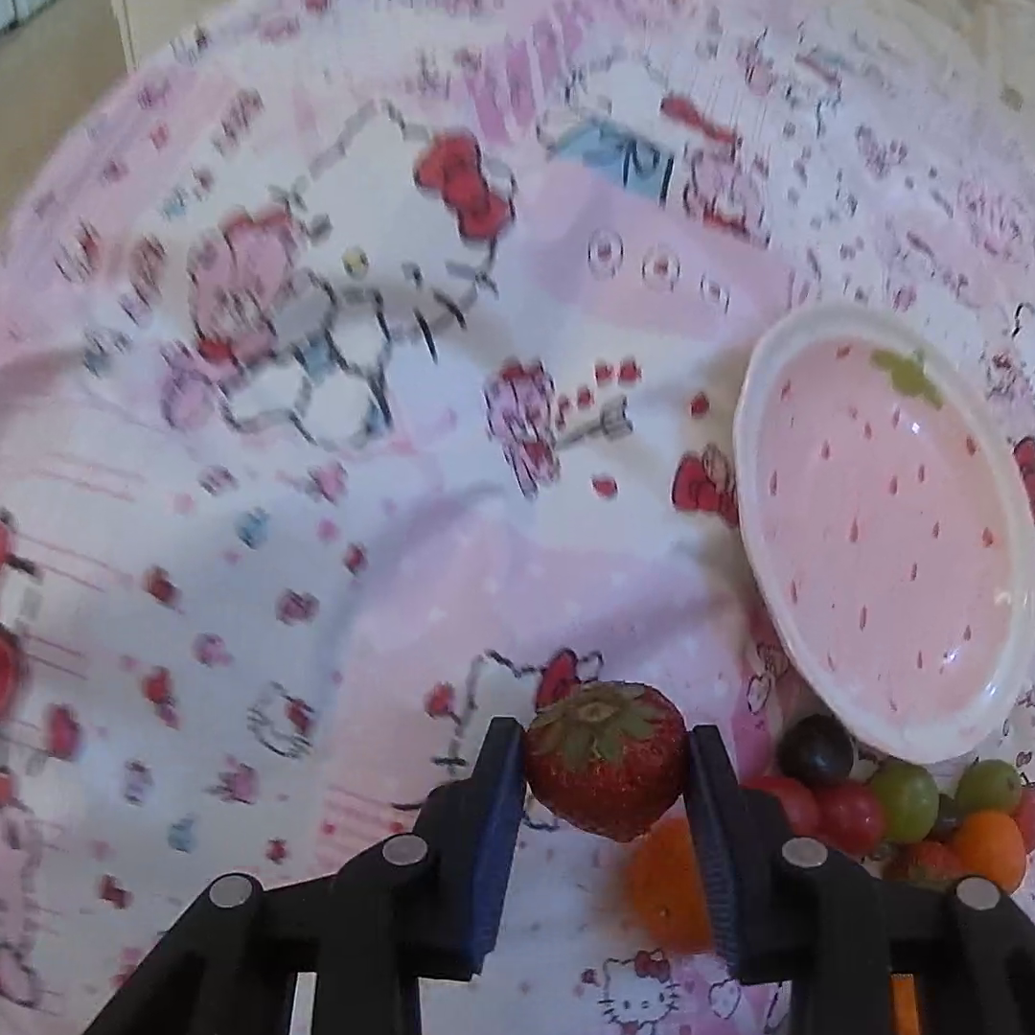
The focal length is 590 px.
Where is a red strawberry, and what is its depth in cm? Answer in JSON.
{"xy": [604, 771], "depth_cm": 10.4}
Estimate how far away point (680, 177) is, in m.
0.20
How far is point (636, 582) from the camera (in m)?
0.17
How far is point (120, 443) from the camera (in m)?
0.11
